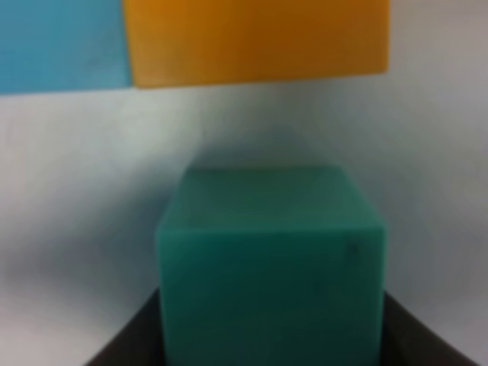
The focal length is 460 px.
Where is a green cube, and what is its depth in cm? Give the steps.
Position in the image: (271, 268)
Opposite edges: (159, 266), (383, 266)
Size in the image = 383 - 159 = 224 px
True size ≈ 4.3 cm
Depth = focal length * true size / size in the image = 460 * 4.3 / 224 = 8.8 cm
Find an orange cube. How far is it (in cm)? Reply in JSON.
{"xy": [255, 38], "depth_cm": 7.5}
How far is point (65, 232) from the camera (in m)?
0.118
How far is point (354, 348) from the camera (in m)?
0.094
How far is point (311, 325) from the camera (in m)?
0.092
